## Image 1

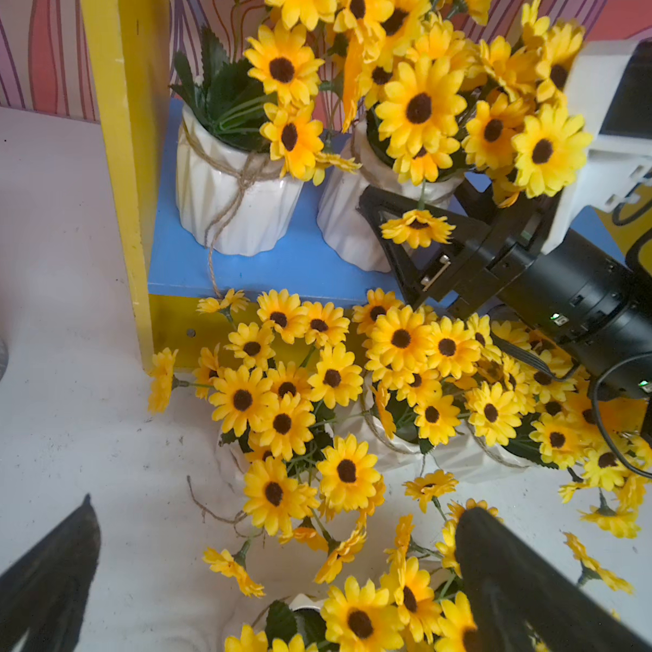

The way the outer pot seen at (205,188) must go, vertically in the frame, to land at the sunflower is down.
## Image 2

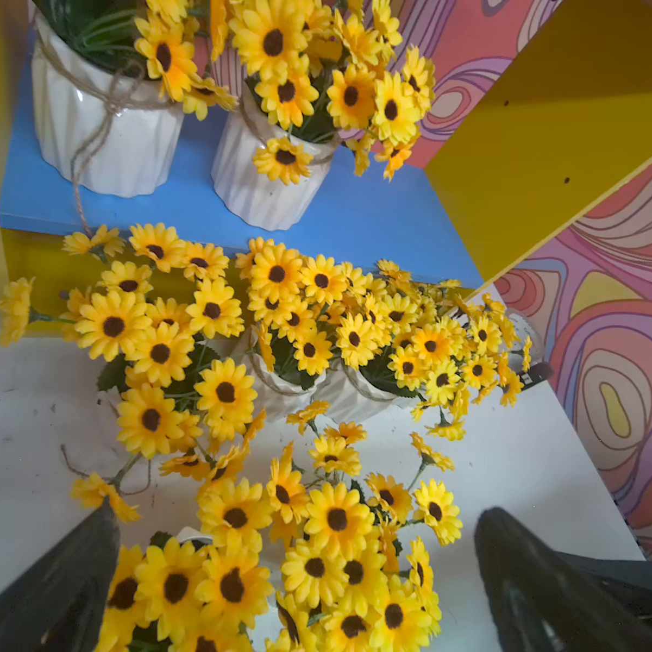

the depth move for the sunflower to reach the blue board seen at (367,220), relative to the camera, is farther
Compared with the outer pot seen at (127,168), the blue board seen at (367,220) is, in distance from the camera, farther.
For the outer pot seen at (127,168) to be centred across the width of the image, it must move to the right.
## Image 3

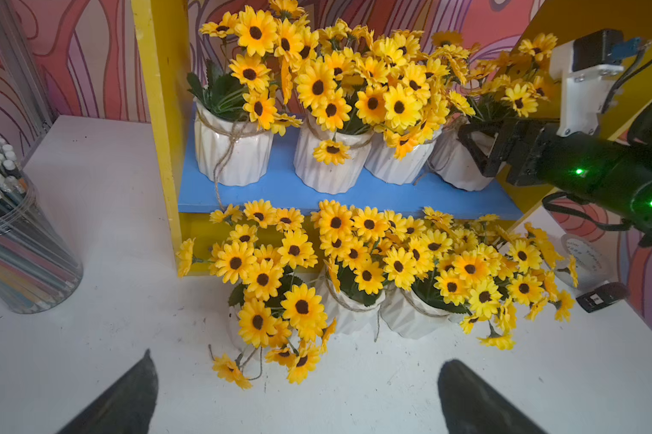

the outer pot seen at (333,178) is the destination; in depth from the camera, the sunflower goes farther
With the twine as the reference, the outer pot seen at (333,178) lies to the right in the picture.
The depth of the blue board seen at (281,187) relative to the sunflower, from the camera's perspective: farther.
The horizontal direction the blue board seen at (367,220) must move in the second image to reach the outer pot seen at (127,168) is left.
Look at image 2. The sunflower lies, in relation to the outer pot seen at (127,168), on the right side of it in the image.
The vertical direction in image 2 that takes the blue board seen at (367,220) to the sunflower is down.
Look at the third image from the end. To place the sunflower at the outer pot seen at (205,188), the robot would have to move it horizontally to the left in the image.
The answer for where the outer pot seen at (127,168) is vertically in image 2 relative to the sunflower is up.
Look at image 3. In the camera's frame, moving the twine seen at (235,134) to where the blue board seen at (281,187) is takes 4.3 centimetres right, 4.6 centimetres down and 6.6 centimetres forward.
